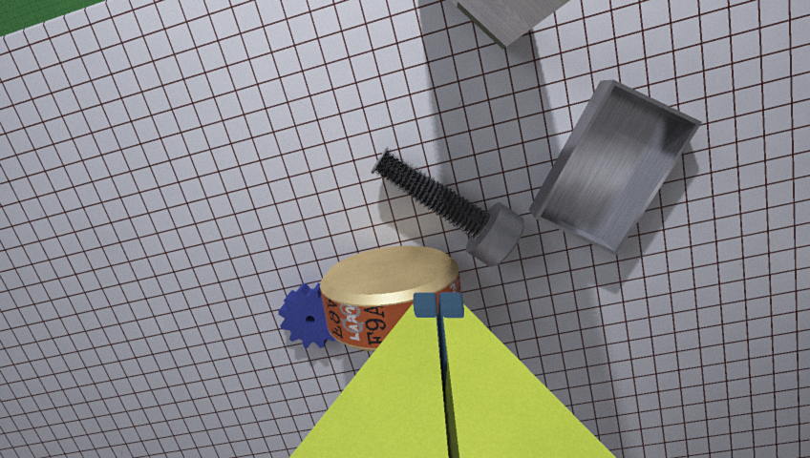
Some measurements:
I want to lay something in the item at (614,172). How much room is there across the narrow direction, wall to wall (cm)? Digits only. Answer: 5
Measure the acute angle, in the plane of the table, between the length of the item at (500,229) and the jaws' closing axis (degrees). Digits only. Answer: 32
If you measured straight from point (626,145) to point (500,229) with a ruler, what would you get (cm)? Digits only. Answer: 10
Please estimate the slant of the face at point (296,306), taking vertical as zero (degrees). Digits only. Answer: 90
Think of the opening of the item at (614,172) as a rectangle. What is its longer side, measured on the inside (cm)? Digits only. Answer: 8
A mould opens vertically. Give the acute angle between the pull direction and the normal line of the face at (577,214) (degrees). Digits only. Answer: 0
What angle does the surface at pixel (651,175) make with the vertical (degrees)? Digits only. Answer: 1
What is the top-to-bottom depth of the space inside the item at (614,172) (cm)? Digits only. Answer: 2
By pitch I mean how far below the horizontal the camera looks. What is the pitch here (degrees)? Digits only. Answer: 72
